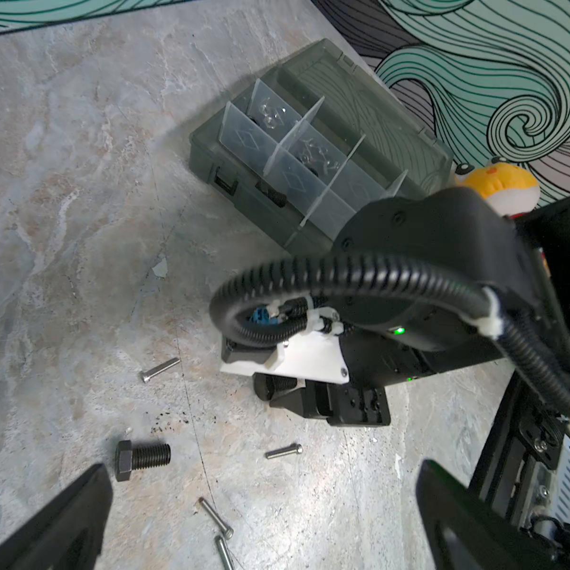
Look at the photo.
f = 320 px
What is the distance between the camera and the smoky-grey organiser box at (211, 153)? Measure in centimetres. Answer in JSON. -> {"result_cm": 34.7}
